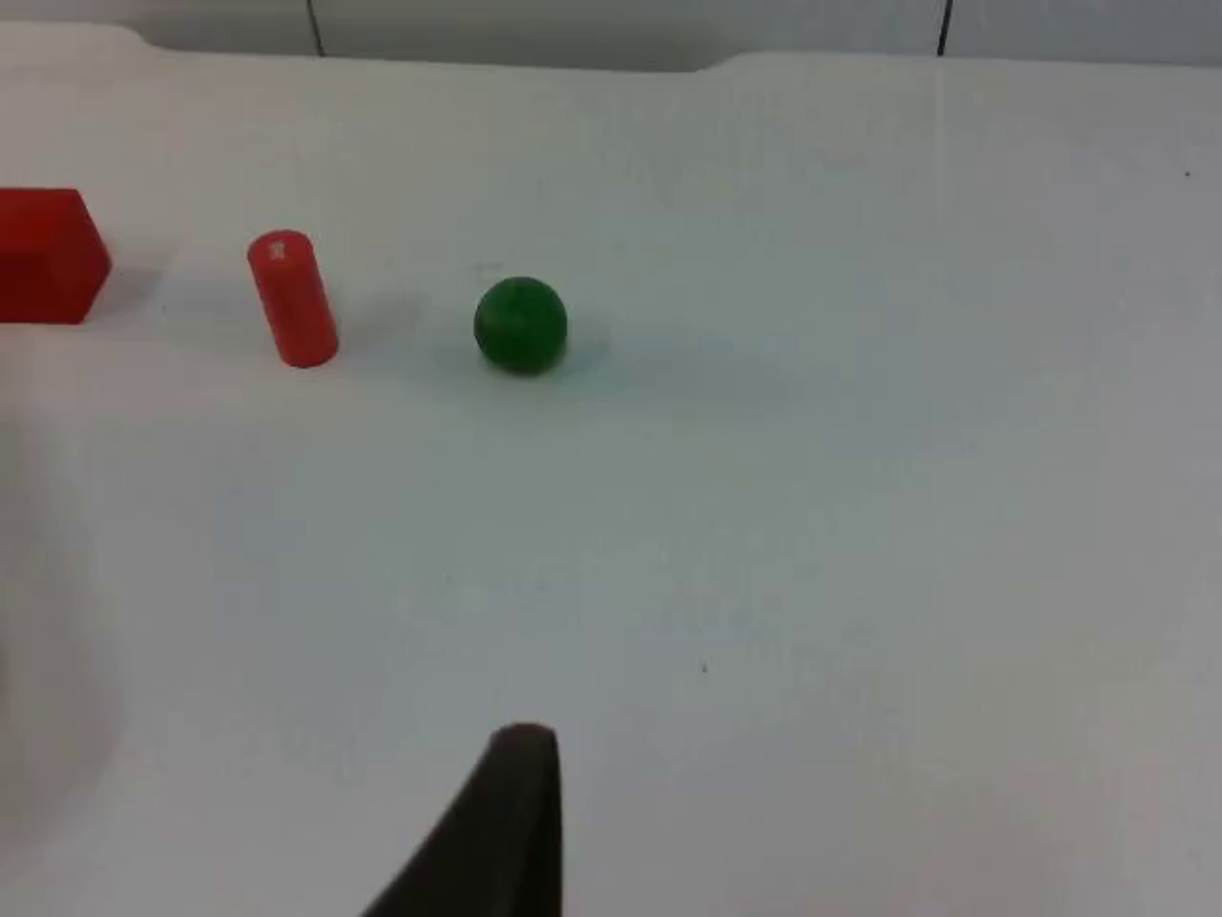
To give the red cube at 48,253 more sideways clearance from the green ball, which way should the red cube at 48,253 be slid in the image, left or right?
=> left
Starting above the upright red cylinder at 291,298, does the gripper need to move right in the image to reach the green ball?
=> yes
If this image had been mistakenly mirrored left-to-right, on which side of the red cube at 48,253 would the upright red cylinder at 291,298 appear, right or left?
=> left
